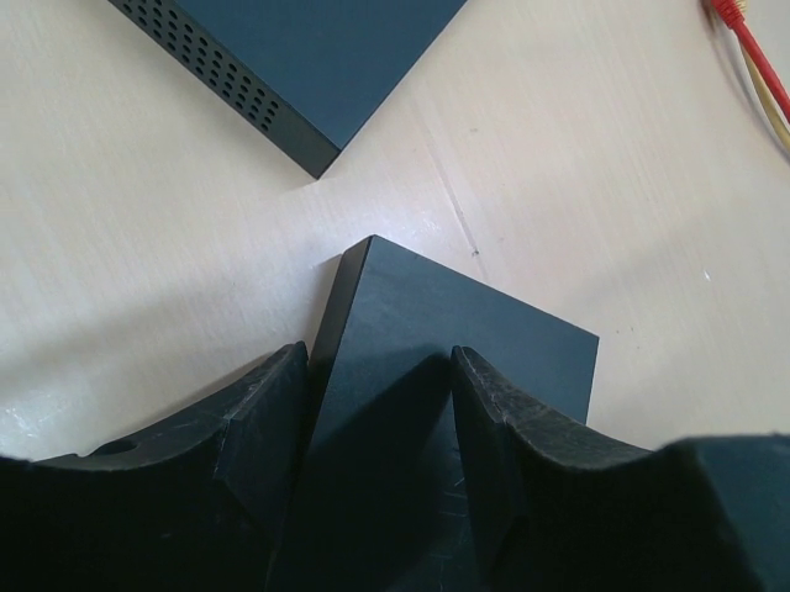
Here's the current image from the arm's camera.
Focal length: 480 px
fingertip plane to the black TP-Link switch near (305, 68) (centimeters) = 6.3
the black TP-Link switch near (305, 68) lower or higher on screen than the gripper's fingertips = higher
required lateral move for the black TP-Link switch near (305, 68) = left
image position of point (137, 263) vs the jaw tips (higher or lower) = higher
